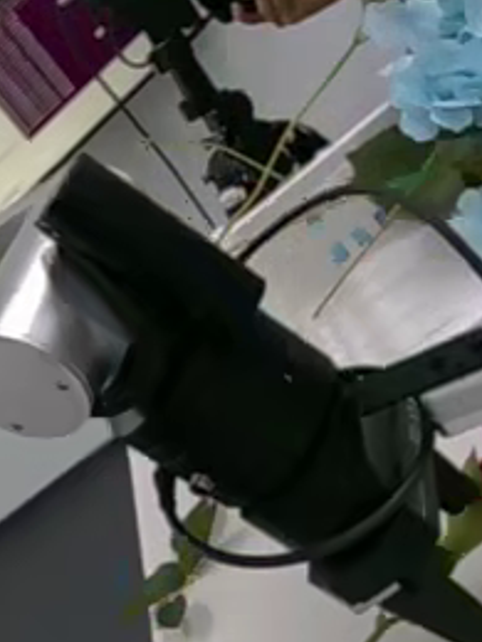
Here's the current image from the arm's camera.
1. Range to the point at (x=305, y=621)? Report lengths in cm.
64.4
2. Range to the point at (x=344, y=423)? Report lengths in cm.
43.9
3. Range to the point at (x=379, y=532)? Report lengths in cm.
43.2
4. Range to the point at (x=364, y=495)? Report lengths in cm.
44.0
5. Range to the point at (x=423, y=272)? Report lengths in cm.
86.4
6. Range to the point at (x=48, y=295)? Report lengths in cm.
38.8
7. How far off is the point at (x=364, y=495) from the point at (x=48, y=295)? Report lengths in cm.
16.7
